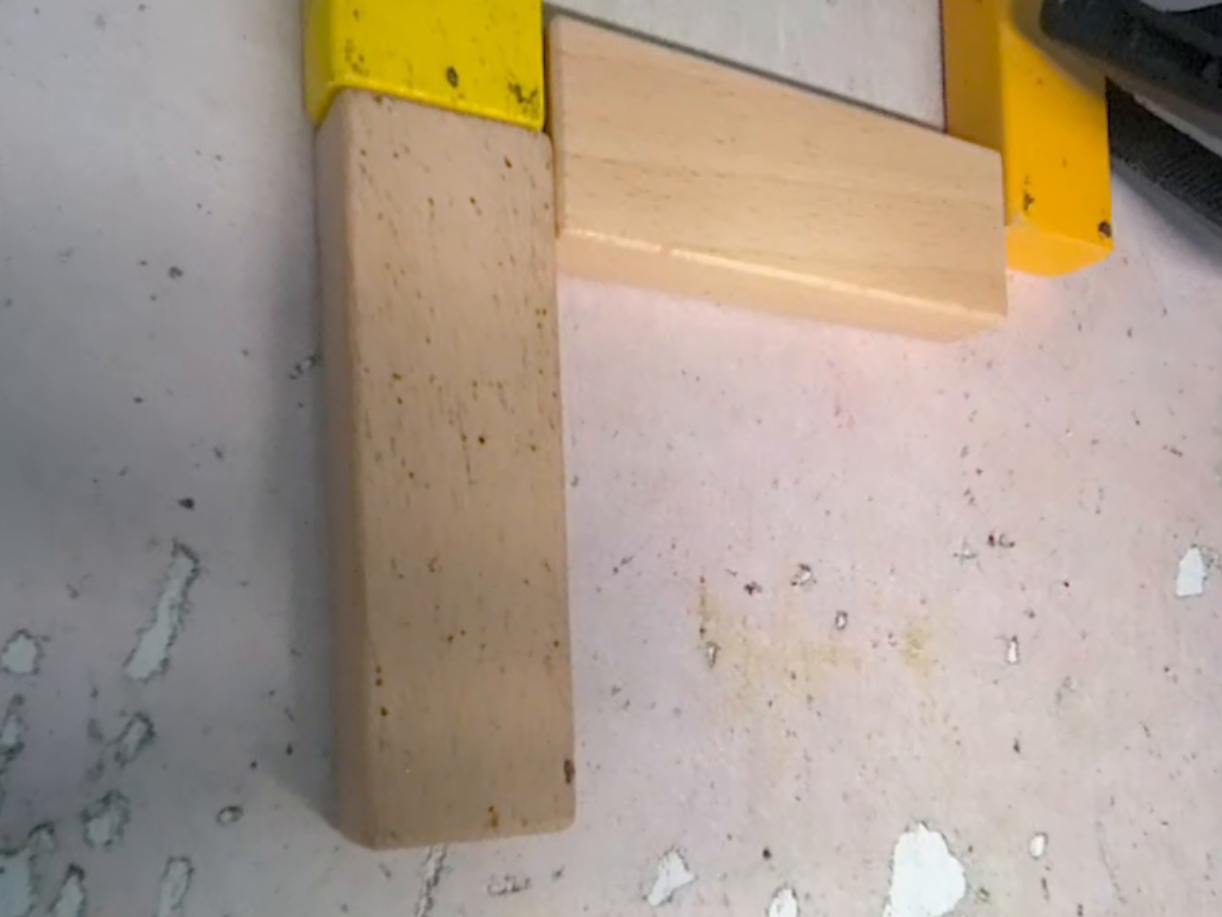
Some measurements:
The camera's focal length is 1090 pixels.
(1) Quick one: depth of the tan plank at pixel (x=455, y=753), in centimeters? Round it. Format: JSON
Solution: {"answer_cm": 14}
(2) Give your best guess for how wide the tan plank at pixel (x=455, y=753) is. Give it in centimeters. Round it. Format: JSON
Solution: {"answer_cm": 3}
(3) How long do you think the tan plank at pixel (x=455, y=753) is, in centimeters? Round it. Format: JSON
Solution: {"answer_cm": 9}
